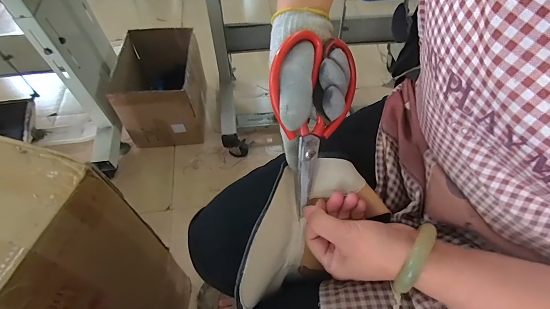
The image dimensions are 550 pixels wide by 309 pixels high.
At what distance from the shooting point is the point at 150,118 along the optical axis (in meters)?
1.026

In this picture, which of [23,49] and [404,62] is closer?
[404,62]

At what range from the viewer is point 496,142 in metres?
0.198

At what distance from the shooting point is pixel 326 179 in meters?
0.322

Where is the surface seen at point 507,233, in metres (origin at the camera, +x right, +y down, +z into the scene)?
(0.211, 0.072, 0.275)

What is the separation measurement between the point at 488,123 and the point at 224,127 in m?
0.906

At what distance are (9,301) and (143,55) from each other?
1.045m

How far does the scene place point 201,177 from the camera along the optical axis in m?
1.102

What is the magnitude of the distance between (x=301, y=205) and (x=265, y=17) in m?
1.772

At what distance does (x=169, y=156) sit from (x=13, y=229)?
0.815 meters

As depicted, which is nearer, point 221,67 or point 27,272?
point 27,272

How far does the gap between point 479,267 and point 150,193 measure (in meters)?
0.992

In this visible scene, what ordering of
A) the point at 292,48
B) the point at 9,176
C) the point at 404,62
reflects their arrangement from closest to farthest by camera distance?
the point at 292,48, the point at 9,176, the point at 404,62

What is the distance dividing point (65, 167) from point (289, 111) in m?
0.315

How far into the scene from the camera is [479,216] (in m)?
0.283

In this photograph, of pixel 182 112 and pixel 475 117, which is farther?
pixel 182 112

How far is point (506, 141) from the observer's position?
0.186m

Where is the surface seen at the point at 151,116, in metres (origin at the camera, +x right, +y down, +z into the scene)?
(-0.417, -0.127, 1.021)

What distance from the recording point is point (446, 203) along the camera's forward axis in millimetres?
304

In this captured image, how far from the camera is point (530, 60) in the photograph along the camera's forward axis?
0.155 meters

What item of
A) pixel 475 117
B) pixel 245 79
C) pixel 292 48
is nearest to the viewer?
pixel 475 117

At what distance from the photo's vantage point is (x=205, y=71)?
1.430m

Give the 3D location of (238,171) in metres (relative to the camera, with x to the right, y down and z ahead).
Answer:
(-0.139, 0.064, 1.129)
